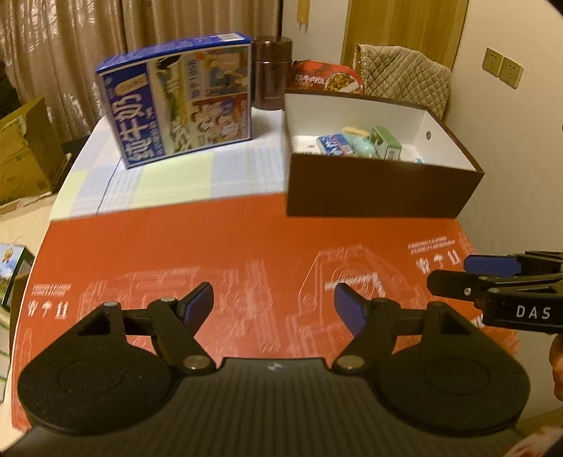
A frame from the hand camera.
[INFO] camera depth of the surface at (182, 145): 493 millimetres
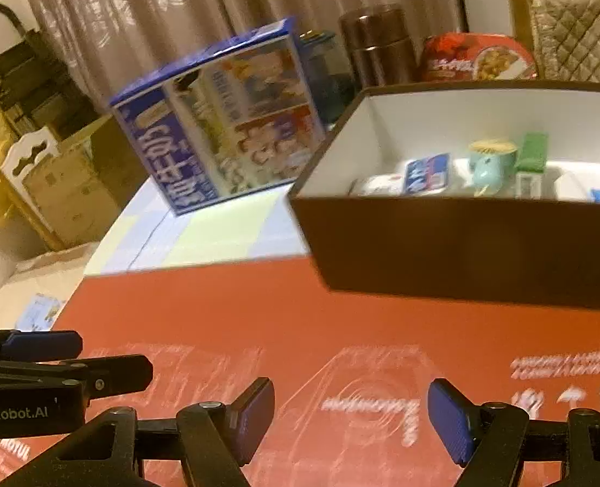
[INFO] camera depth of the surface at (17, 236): 1548 millimetres
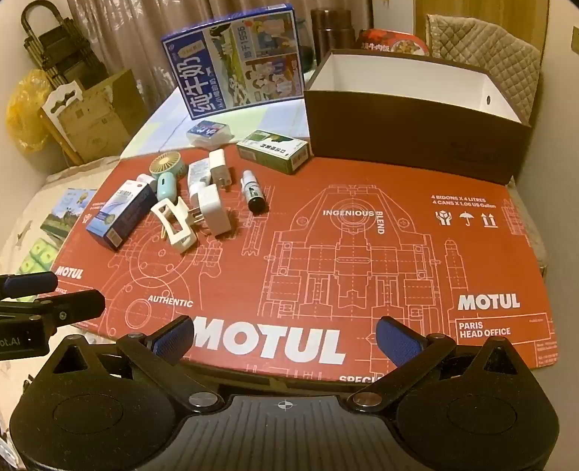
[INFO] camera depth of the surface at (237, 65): 512 millimetres
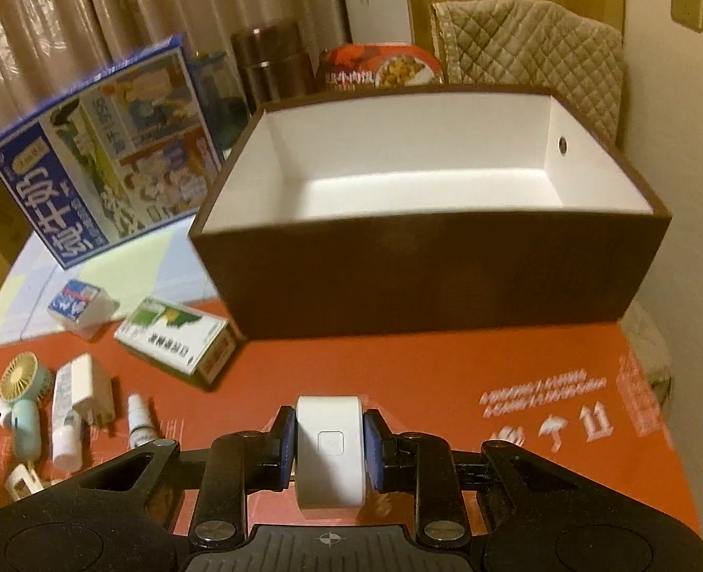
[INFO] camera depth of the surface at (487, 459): 82 millimetres
